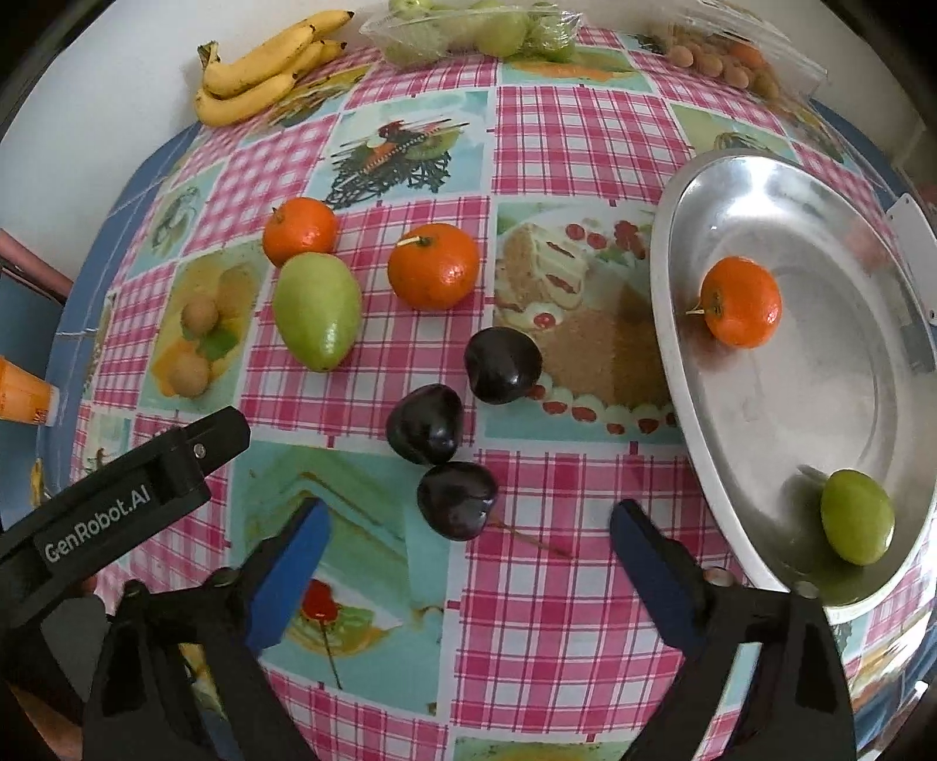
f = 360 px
Question: Distance of the orange at (434, 263) from the lens?
Answer: 12.3 centimeters

Question: What depth does the camera see the green fruit at (317, 297) at?
Answer: 12.3 centimeters

Question: How wide must the gripper open to fit around the orange at (434, 263)?
Answer: 3.5 centimeters

